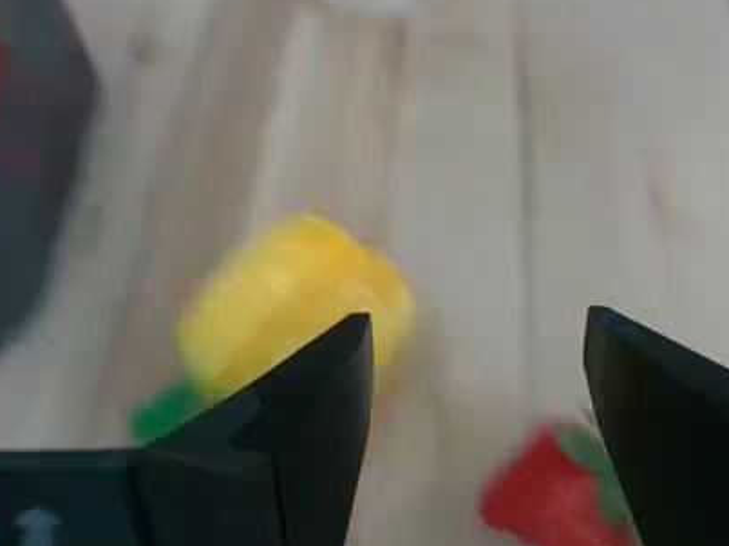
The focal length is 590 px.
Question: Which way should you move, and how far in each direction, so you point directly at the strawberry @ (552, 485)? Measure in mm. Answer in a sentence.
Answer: Adjust 18 mm right and 40 mm down.

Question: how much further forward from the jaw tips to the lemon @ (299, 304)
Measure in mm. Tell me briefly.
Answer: Roughly 20 mm.

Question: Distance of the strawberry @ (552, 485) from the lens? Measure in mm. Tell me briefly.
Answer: Somewhere near 127 mm.

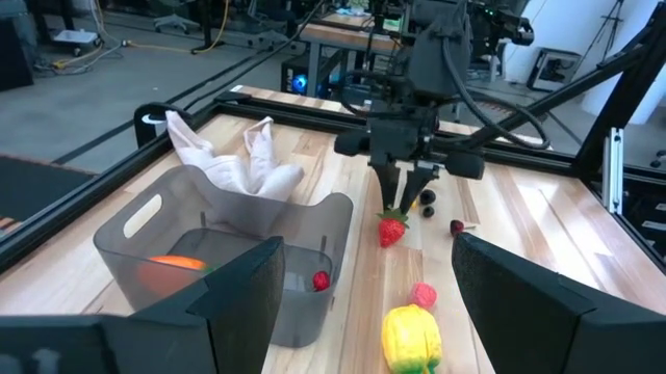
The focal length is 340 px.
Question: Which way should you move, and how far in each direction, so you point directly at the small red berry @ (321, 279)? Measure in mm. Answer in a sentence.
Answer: Adjust 26 mm left and 140 mm down.

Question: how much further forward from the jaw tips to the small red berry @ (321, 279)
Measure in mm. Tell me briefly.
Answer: Roughly 184 mm.

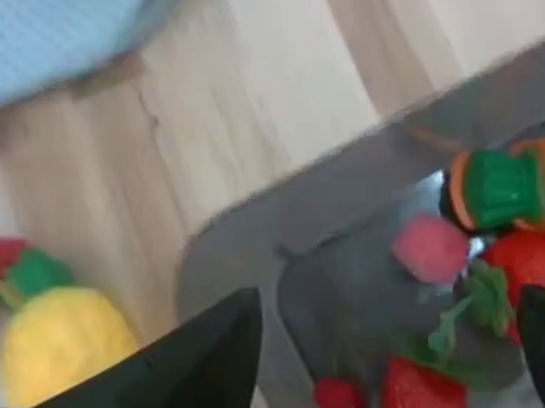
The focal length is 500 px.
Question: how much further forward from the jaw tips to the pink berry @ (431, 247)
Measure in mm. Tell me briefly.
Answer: Roughly 83 mm.

